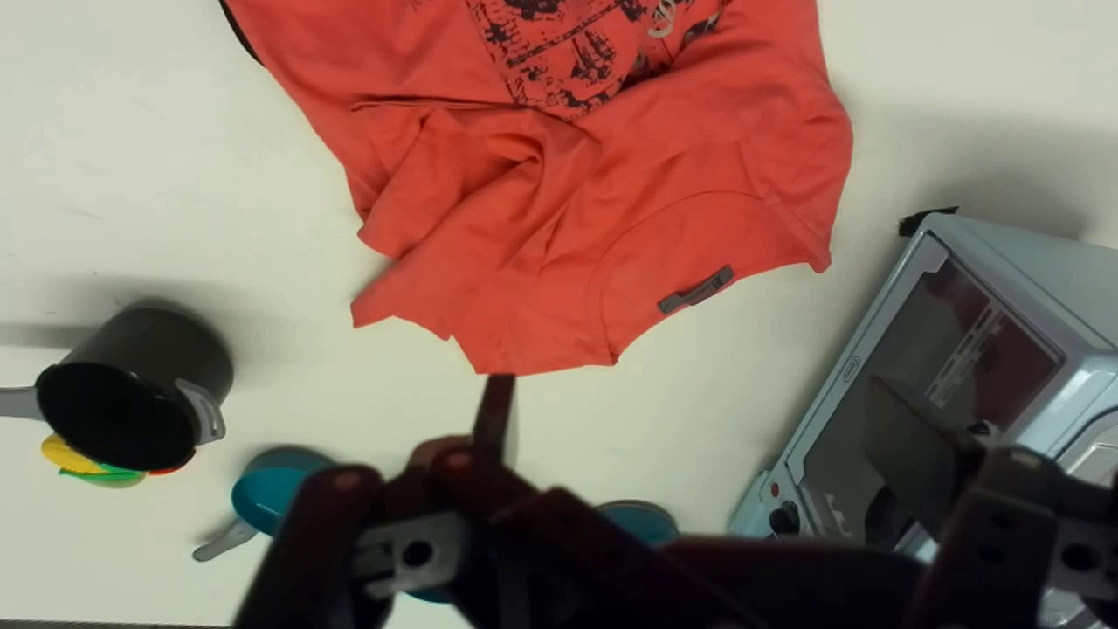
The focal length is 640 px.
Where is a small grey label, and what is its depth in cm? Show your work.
Position in the image: (677, 300)
Endpoints: (661, 311), (733, 273)
Span in pixels = √((733 - 661)² + (311 - 273)²) = 81 px
Real span ≈ 6.5 cm
Depth = focal length × real span / span in pixels = 640 × 6.5 / 81 = 51.4 cm
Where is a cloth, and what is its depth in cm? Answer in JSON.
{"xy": [588, 145], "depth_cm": 43.7}
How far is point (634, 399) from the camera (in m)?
0.607
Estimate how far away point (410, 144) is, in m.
0.435
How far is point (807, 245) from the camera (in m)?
0.495
